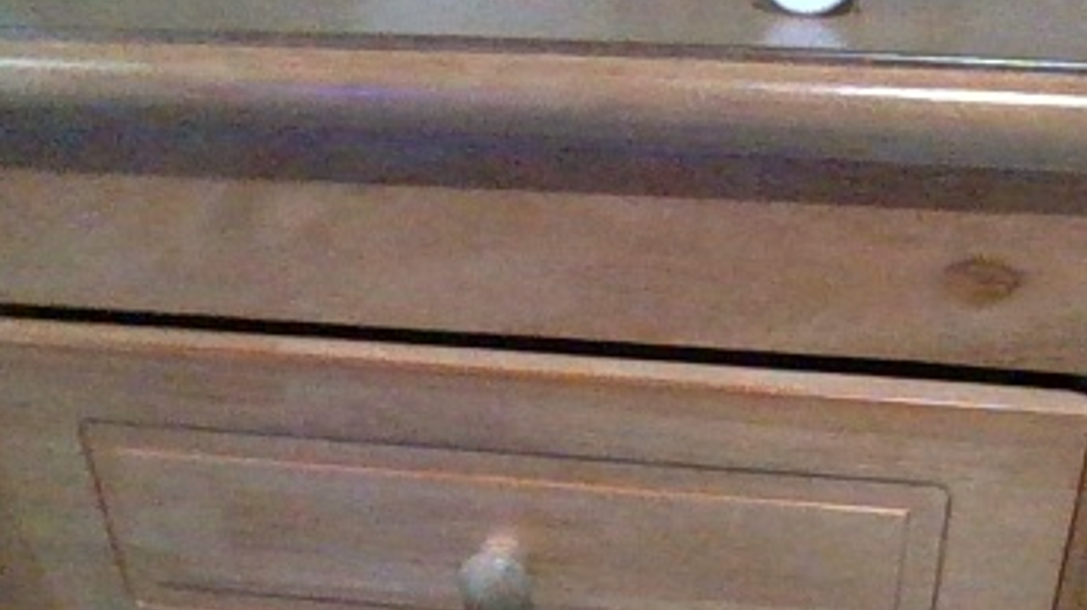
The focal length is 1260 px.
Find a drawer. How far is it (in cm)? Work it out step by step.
Pixel: (567, 532)
Endpoints: (5, 494), (1058, 572)
Size in pixels = √((1058 - 5)² + (572 - 494)²) = 1056 px
Actual size ≈ 38.6 cm
Distance = focal length × actual size / size in pixels = 1260 × 38.6 / 1056 = 46.1 cm
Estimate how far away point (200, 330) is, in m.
0.43
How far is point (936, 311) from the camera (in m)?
0.38
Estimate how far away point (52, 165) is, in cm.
40.1
